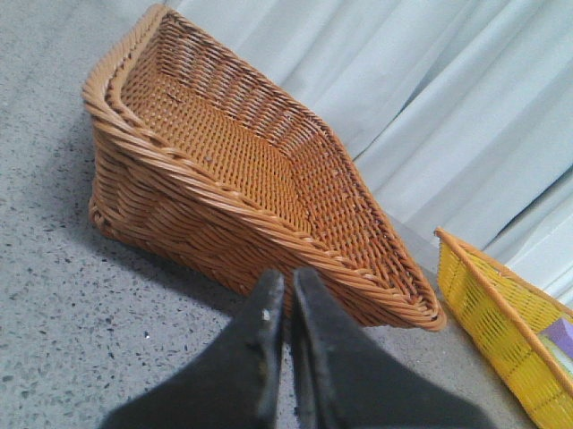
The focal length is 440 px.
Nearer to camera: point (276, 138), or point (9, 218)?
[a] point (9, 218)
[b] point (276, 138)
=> a
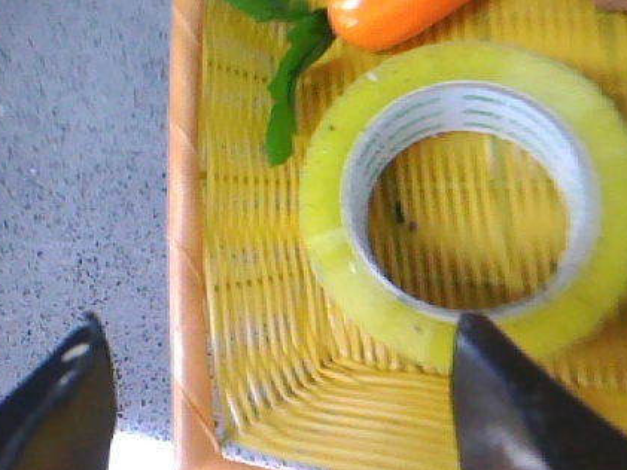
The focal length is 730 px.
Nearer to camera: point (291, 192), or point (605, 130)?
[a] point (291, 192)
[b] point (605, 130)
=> b
